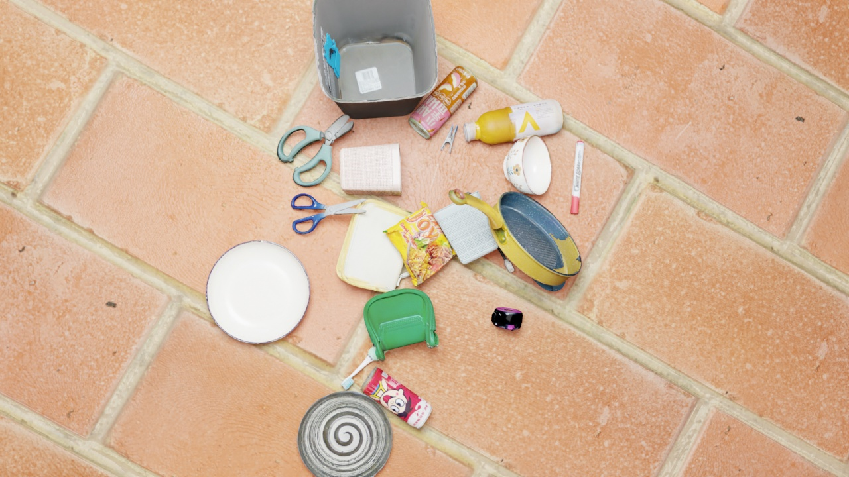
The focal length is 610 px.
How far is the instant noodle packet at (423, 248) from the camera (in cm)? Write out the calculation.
Edges: (405, 217), (436, 272)
True span across the line of sight ≈ 11.8 cm
Span in pixels = sqrt((436 - 405)^2 + (272 - 217)^2) = 63 px
Depth = focal length * true span / span in pixels = 610 * 11.8 / 63 = 114.3 cm
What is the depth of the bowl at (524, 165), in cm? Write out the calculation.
Edges: (533, 135), (533, 195)
True span across the line of sight ≈ 11.4 cm
Span in pixels = 195 - 135 = 60 px
Depth = focal length * true span / span in pixels = 610 * 11.4 / 60 = 115.9 cm
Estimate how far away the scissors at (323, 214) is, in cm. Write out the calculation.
Edges: (291, 200), (365, 200)
True span across the line of sight ≈ 13.9 cm
Span in pixels = 365 - 291 = 74 px
Depth = focal length * true span / span in pixels = 610 * 13.9 / 74 = 114.6 cm
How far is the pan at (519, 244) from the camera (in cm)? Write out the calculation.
Edges: (455, 188), (553, 291)
True span across the line of sight ≈ 24.5 cm
Span in pixels = sqrt((553 - 455)^2 + (291 - 188)^2) = 142 px
Depth = focal length * true span / span in pixels = 610 * 24.5 / 142 = 105.2 cm
